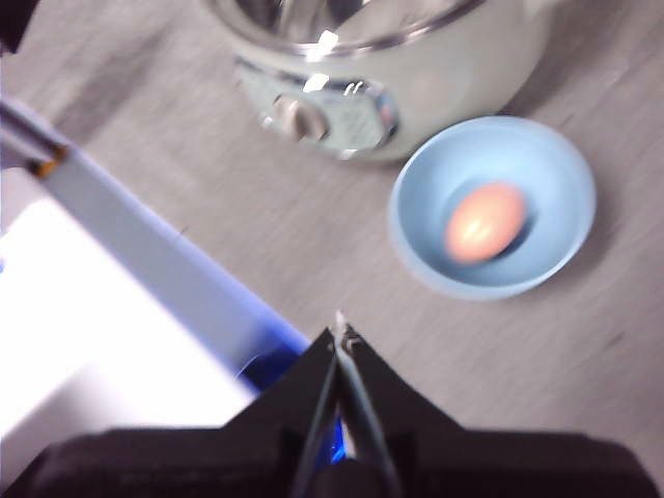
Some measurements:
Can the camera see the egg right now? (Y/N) Y
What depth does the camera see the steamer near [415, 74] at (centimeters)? 27.8 cm
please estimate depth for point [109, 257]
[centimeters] 43.2 cm
